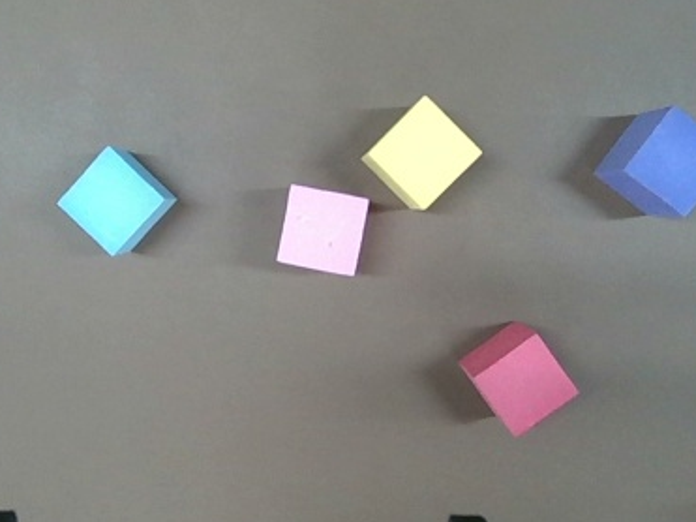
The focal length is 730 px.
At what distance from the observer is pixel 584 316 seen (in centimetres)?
63.4

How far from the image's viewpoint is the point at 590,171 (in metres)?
0.624

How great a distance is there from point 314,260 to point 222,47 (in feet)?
0.642

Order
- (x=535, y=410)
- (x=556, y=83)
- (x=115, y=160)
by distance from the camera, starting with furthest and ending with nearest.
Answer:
1. (x=556, y=83)
2. (x=535, y=410)
3. (x=115, y=160)

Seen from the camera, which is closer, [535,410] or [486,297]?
[535,410]

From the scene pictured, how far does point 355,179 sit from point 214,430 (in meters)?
0.248

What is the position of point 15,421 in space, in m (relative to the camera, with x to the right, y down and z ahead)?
(-0.292, 0.141, 0.610)

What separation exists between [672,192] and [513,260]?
129 mm

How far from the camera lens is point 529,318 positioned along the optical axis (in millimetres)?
631

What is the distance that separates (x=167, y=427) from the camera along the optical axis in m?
0.620

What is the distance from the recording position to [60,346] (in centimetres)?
60.7

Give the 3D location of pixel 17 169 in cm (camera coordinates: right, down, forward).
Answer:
(-27.9, -7.7, 59.2)

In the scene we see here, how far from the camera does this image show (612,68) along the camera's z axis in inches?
24.35

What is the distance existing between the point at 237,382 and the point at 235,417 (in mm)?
32

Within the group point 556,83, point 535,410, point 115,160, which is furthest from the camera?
point 556,83

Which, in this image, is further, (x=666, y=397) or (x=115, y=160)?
(x=666, y=397)

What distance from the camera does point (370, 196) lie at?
0.614m

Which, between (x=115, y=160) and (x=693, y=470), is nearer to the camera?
(x=115, y=160)

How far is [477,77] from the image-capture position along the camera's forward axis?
24.09 inches

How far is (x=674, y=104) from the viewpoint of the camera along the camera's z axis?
0.624 meters

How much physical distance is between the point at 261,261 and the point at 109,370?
163 mm

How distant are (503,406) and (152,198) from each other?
31.4 centimetres

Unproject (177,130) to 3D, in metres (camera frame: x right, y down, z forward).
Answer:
(-0.143, -0.108, 0.599)
